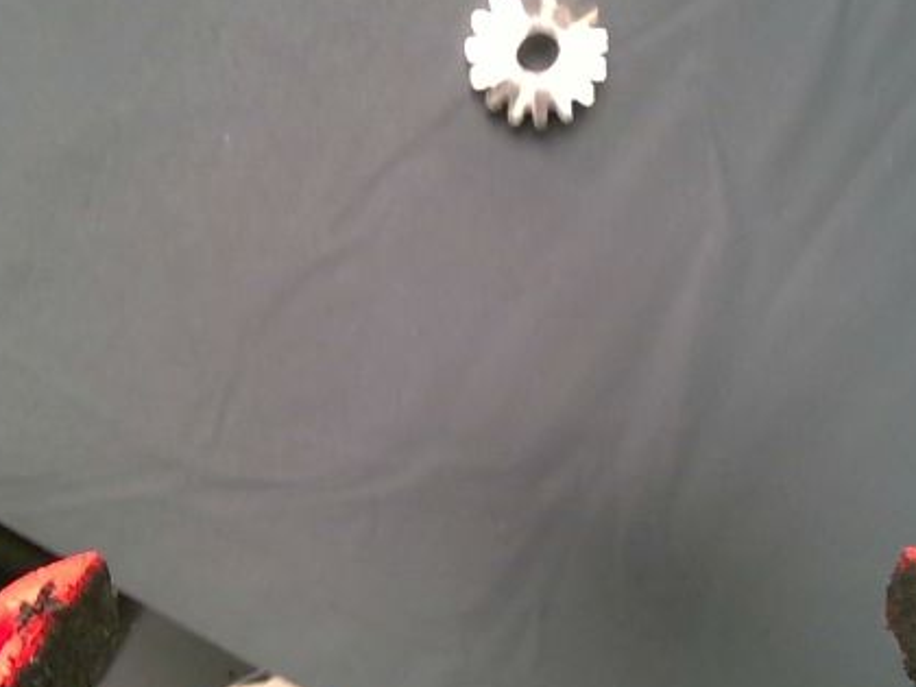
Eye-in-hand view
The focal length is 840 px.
distance camera the smaller gear at x=535, y=49
Tell me briefly.
From where the picture was taken, the smaller gear at x=535, y=49 is about 12.3 in away.

will need to grip the smaller gear at x=535, y=49, how wide is it
Tell me briefly.
The width across the smaller gear at x=535, y=49 works out to 2.1 in.

